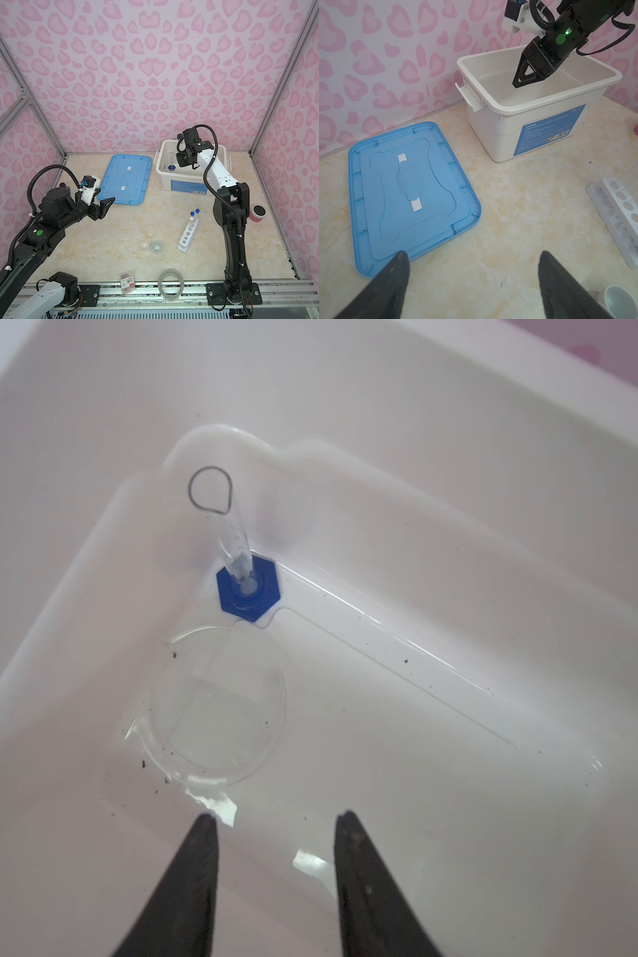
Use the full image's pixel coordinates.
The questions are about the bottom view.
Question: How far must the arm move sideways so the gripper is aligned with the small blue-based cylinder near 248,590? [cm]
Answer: Left 1.3 cm

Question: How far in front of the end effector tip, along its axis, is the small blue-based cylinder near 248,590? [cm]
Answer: About 16.8 cm

